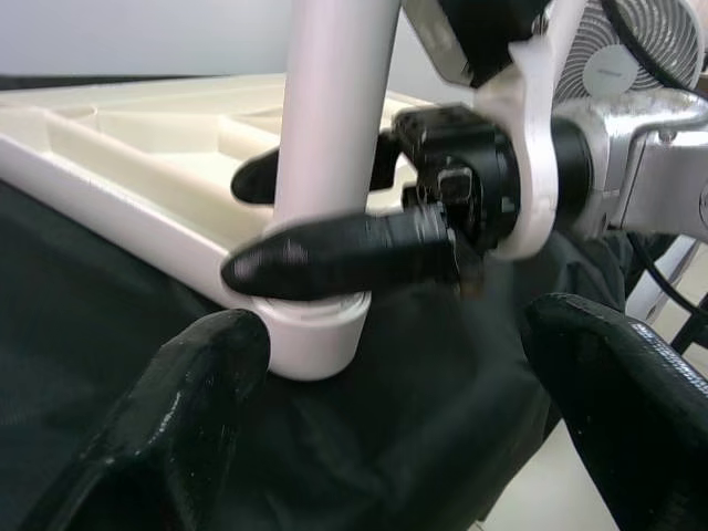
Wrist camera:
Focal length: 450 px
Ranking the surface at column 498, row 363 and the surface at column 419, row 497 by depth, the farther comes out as the surface at column 498, row 363.
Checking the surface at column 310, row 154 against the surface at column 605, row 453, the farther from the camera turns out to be the surface at column 310, row 154.
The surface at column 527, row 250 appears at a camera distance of 0.154 metres.
